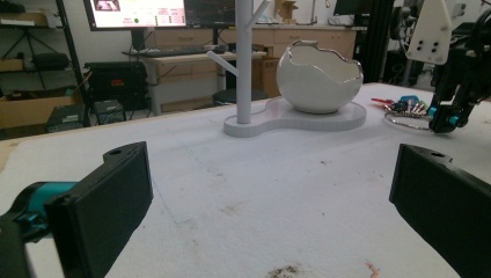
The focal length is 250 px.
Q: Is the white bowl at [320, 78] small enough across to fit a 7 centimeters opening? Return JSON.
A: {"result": false}
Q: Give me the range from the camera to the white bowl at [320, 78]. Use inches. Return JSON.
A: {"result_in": 14.0}
